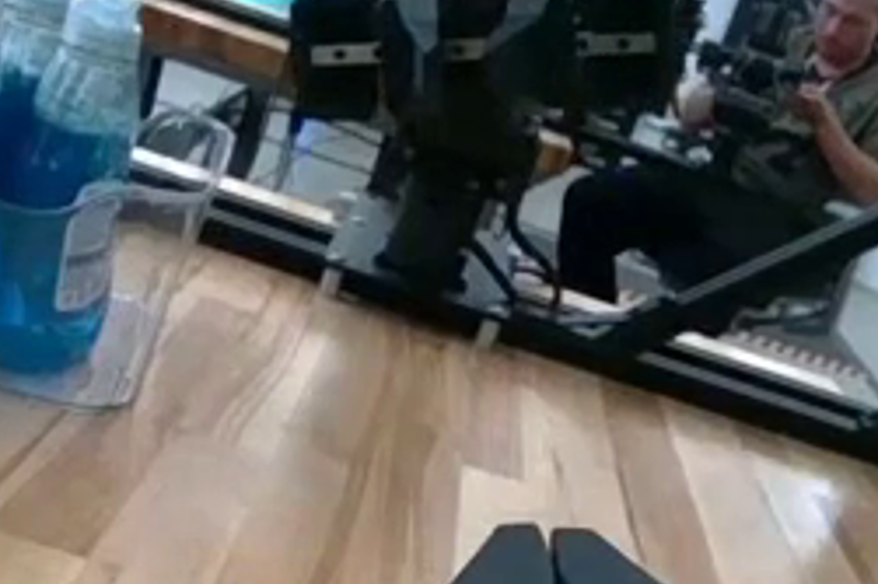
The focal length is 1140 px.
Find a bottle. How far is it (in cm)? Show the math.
Location: (43, 292)
Edge pixels: (15, 165), (125, 183)
Size in pixels = √((125 - 15)² + (183 - 165)²) = 111 px
True size ≈ 4.6 cm
Distance = focal length · true size / size in pixels = 1140 · 4.6 / 111 = 47.2 cm
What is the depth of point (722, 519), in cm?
53.4
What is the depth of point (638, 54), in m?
0.552
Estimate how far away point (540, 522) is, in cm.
47.9
